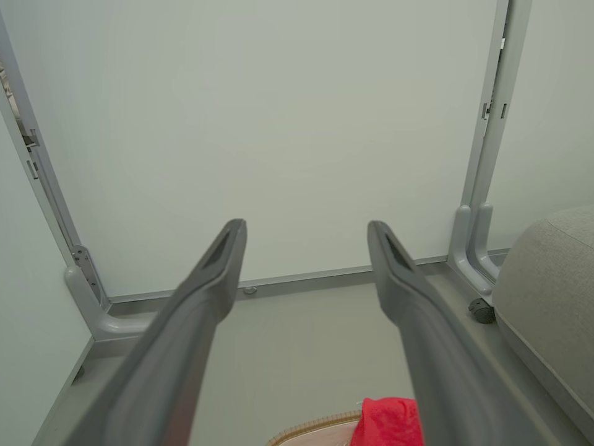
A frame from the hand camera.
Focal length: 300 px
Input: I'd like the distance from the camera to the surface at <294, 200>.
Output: ~0.709 m.
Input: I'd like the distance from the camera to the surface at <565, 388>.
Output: ~0.460 m.
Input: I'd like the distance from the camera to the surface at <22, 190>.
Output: ~0.469 m.
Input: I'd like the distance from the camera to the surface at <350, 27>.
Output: ~0.563 m.
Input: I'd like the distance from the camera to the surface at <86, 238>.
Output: ~0.668 m.
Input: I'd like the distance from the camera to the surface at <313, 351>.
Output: ~0.682 m.
